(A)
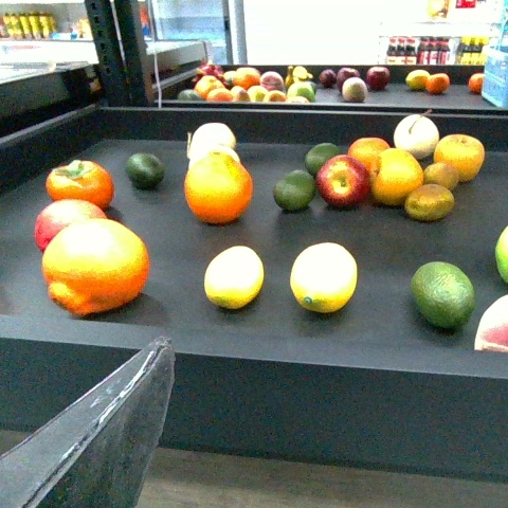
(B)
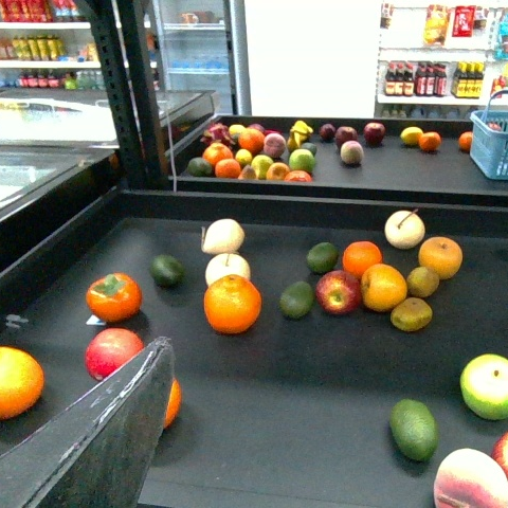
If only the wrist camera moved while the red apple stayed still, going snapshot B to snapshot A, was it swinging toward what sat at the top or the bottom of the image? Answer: the bottom
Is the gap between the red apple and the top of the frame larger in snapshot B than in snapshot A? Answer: yes
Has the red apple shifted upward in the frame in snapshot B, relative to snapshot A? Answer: no
